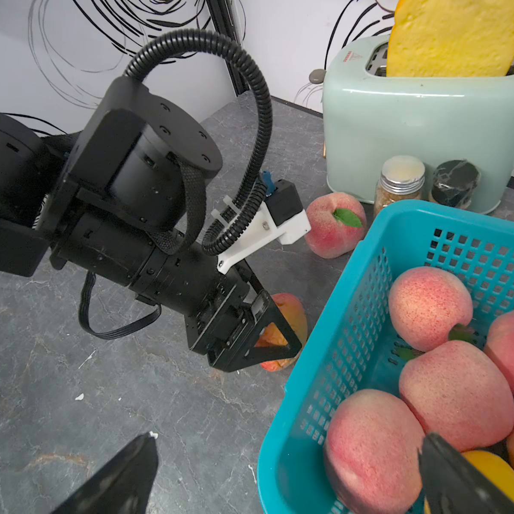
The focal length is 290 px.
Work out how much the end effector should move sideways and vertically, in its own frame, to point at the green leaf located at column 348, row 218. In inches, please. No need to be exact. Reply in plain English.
To center the green leaf located at column 348, row 218 on the tool axis, the gripper moves 3 inches right and 1 inch down.

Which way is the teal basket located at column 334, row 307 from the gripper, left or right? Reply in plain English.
With the gripper as reference, the teal basket located at column 334, row 307 sits to the right.

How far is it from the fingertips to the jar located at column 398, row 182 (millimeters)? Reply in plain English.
From the fingertips, the distance to the jar located at column 398, row 182 comes to 247 millimeters.

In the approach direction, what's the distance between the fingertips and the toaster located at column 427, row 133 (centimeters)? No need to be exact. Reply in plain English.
The along-axis distance from the fingertips to the toaster located at column 427, row 133 works out to 26 centimeters.

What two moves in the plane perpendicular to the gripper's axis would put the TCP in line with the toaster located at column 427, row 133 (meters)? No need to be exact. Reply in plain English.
In the end effector's frame, pointing the fingers straight at the toaster located at column 427, row 133 calls for a shift of 0.14 meters right and 0.06 meters up.

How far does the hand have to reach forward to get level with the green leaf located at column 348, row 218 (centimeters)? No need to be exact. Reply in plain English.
The approach-axis offset between the TCP and the green leaf located at column 348, row 218 is 25 centimeters.

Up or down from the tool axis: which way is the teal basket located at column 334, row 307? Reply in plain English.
For pointing at the teal basket located at column 334, row 307, the required vertical shift in gripper coordinates is down.

